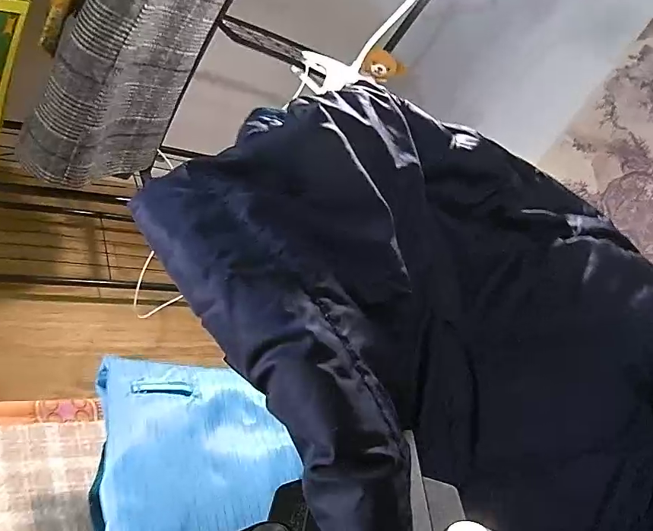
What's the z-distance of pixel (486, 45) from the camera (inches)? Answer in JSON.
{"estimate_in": 44.6}
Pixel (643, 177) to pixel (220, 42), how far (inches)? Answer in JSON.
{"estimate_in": 40.2}
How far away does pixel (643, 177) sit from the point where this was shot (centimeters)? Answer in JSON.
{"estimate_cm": 77.8}
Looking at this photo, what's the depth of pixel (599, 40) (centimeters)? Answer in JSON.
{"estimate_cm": 87.5}
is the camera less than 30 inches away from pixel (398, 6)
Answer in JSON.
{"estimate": false}
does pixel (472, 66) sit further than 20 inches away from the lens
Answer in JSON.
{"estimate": true}
